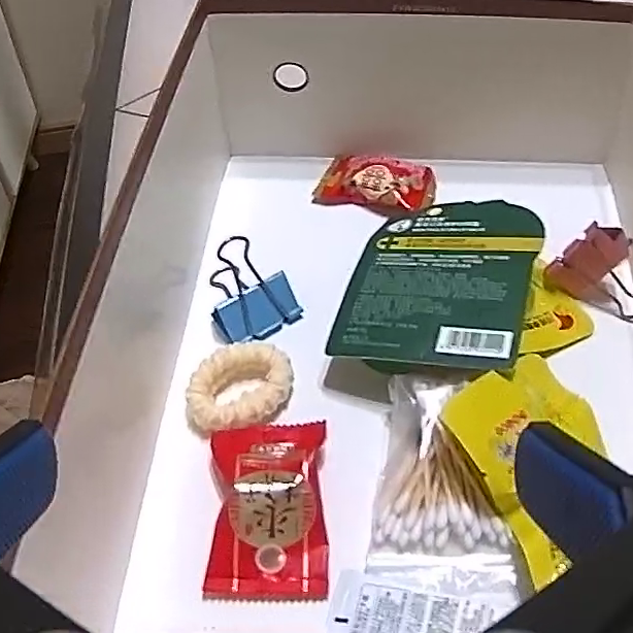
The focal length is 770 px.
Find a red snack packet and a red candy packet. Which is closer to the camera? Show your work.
Red snack packet: at (375, 184), depth ≈ 43.5 cm
Red candy packet: at (267, 517), depth ≈ 30.3 cm
Compare the depths: 30.3 < 43.5
Closer: red candy packet
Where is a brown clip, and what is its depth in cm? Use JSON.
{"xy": [595, 259], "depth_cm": 36.8}
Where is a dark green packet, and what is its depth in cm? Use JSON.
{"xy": [435, 279], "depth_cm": 35.8}
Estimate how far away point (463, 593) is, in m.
0.282
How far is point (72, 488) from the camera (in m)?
0.248
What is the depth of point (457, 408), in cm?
29.8
